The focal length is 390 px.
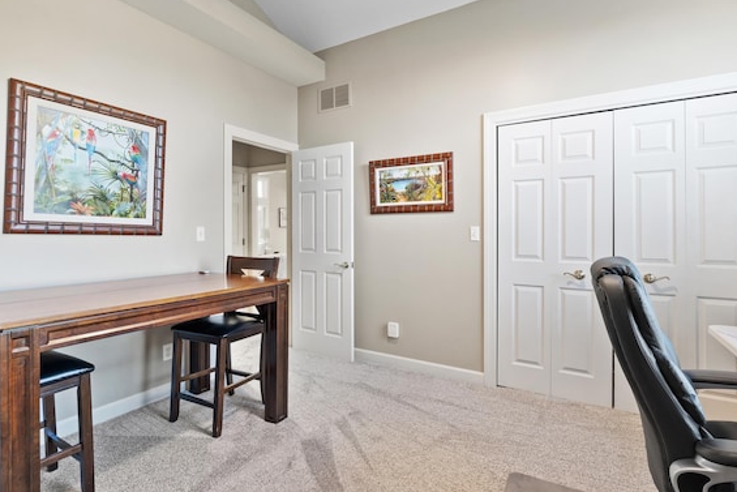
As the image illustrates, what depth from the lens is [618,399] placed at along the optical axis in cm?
253

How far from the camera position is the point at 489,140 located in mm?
2913

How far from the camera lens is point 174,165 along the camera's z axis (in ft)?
9.44

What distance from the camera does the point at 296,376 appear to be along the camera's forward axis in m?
3.17

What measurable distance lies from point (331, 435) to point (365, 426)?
224 millimetres

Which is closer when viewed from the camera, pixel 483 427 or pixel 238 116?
pixel 483 427

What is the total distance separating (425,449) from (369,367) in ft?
4.40

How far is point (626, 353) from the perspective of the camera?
100 cm

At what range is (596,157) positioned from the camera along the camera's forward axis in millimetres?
2564

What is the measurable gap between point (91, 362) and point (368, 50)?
10.5 ft

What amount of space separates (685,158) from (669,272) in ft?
2.30

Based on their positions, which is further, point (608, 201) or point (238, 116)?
point (238, 116)

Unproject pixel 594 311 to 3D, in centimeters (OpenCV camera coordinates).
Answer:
(154, 44, 260)

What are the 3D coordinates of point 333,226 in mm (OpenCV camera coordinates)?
(-328, -185, 3650)

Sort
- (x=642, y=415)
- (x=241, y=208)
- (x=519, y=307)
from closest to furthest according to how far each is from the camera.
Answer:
1. (x=642, y=415)
2. (x=519, y=307)
3. (x=241, y=208)

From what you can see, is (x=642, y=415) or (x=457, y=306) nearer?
(x=642, y=415)

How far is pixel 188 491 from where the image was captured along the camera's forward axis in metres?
1.77

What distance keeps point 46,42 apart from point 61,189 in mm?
825

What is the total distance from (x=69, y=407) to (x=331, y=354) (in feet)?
6.39

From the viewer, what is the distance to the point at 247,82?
3.41 metres

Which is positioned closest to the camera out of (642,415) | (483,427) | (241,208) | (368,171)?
(642,415)

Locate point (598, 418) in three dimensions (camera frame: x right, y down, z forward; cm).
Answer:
(146, 109, 243)

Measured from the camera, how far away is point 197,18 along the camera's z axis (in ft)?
8.84
